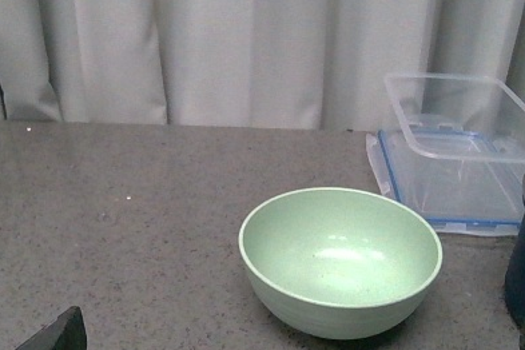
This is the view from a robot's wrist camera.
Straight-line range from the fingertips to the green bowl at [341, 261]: 324 mm.
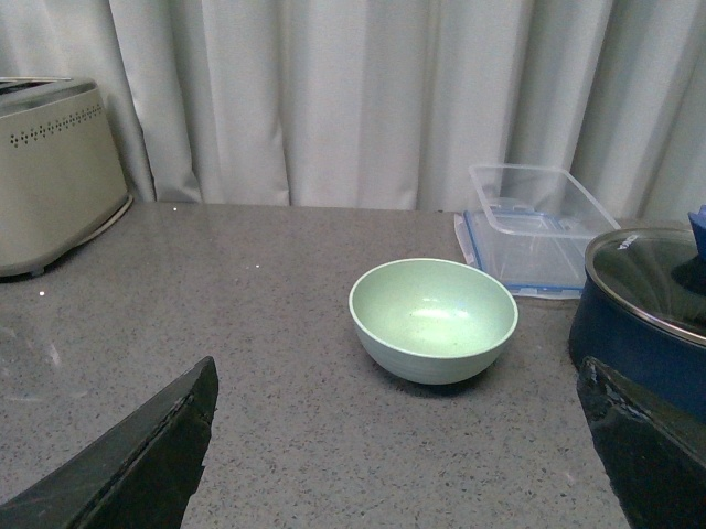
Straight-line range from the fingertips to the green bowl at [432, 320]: 322 mm.
